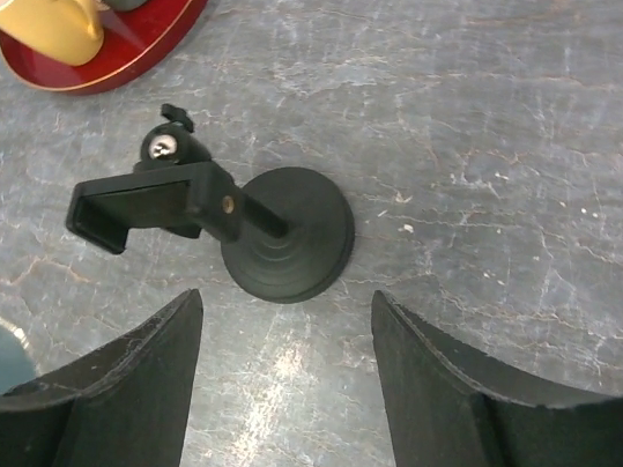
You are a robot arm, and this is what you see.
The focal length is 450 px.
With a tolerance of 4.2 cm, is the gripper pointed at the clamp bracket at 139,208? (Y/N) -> N
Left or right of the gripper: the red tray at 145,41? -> left
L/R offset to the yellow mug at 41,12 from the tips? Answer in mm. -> left: 233 mm
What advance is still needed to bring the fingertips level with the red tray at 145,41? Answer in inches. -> 15.4 in
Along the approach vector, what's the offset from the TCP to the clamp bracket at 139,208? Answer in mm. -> 62 mm
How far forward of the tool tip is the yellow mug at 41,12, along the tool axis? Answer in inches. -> 14.0 in
